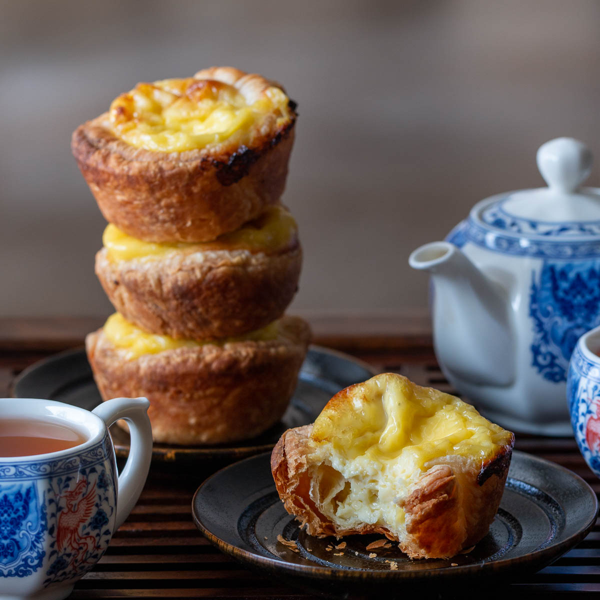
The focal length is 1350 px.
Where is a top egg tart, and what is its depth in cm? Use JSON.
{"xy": [188, 155], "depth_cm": 44.7}
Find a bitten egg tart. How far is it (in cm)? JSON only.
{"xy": [395, 467], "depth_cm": 38.1}
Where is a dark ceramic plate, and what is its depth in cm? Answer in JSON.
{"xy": [300, 408], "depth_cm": 50.9}
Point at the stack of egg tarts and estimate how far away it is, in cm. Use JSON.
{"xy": [197, 253], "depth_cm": 46.2}
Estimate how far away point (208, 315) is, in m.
0.47
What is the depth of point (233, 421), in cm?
47.9
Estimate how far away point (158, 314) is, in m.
0.47
